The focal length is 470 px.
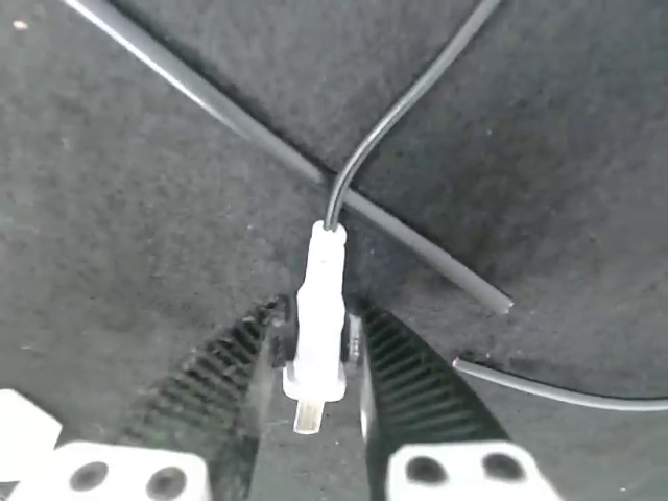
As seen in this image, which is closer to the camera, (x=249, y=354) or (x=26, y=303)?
(x=249, y=354)

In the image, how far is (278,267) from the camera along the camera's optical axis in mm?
128

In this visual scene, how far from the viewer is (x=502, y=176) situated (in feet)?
0.354

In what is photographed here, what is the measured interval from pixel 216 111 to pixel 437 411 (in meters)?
0.076

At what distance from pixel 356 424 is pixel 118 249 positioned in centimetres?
10.4

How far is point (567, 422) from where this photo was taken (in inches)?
6.73

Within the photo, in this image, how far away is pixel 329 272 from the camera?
0.377 feet

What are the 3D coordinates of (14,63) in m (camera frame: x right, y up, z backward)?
(-0.066, 0.038, -0.094)

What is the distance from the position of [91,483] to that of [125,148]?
0.069m

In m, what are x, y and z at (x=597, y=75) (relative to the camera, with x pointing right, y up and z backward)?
(0.050, 0.035, -0.093)

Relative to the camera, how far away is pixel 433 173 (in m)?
0.108

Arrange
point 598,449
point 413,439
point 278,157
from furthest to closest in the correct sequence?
1. point 598,449
2. point 278,157
3. point 413,439

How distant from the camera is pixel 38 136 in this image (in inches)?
4.13

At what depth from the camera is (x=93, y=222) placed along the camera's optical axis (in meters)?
0.120

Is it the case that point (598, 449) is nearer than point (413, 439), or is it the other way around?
point (413, 439)

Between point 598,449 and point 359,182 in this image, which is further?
point 598,449

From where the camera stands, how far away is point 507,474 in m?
0.077

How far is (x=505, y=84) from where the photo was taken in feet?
0.311

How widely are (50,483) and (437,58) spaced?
0.099 meters

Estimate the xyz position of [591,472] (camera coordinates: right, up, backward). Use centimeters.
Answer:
(10.3, -9.2, -19.6)

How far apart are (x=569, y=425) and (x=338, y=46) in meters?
0.155

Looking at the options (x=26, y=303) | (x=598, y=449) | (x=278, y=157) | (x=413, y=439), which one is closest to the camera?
(x=413, y=439)

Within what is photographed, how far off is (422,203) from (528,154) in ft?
0.084
